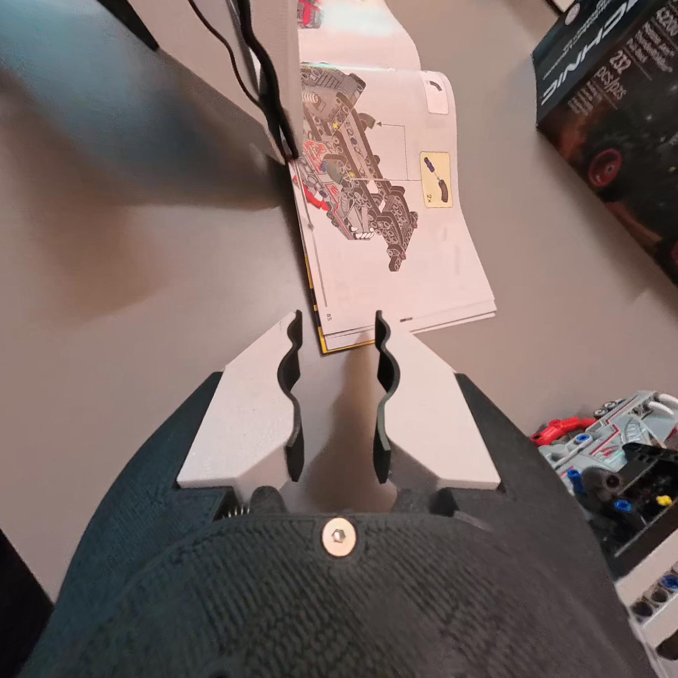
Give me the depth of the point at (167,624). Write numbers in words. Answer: Four centimetres.
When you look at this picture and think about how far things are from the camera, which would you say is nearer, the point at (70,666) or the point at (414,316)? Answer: The point at (70,666).
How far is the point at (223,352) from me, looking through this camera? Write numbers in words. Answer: Fifteen centimetres.
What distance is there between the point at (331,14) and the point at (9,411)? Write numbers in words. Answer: Thirty-three centimetres.
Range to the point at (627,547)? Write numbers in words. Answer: Ten centimetres.
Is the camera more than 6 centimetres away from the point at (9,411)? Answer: Yes.
